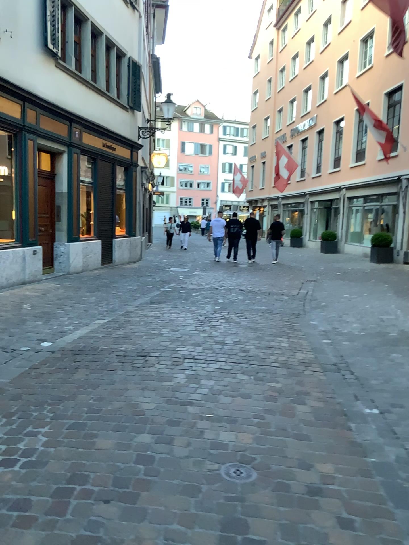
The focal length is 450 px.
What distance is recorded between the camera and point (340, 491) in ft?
7.27

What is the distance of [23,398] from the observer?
3195 millimetres

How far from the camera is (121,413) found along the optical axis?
2.94 metres

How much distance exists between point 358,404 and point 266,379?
743 mm

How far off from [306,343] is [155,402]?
7.47 feet

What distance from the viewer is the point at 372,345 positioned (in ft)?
16.1

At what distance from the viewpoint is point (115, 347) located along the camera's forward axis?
4461 mm

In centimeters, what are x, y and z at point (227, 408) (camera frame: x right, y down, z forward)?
(16, 97, 308)

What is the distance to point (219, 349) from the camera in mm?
4508

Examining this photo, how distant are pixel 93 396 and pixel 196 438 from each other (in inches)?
37.3

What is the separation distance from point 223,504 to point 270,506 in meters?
0.21

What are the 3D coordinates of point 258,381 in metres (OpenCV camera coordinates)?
(0.44, 0.93, 3.65)

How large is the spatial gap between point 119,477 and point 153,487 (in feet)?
0.62

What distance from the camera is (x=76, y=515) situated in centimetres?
191

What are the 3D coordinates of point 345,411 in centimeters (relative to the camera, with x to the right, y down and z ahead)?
(99, 101, 318)

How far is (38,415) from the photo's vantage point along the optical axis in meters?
2.91

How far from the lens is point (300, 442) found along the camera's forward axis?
268 cm
